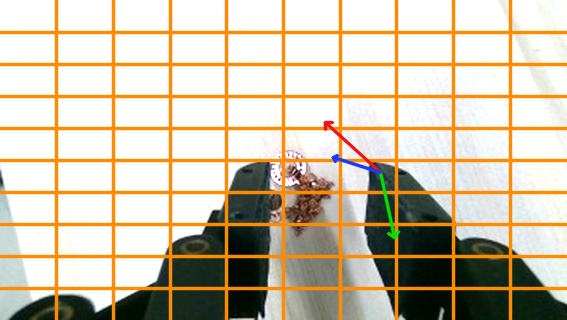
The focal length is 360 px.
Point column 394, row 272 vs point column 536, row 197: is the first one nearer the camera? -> yes
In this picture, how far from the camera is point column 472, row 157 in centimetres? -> roughly 12.6 cm
